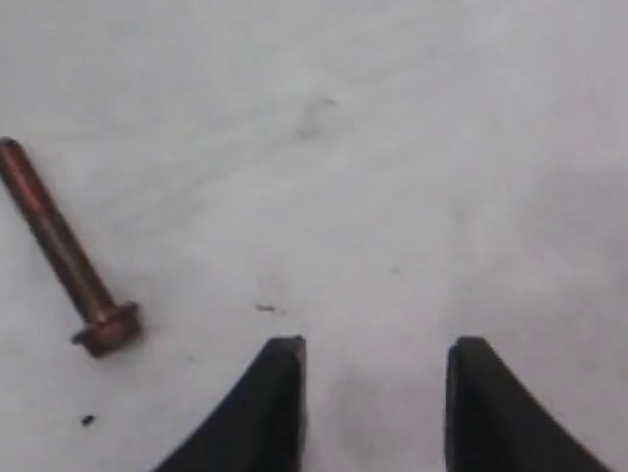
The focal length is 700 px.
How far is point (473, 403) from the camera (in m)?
0.09
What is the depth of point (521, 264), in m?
0.22
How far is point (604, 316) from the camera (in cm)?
22.0
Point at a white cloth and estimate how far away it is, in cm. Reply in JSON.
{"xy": [512, 78], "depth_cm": 21.6}
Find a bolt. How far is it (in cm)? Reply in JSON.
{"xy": [60, 250], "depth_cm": 20.2}
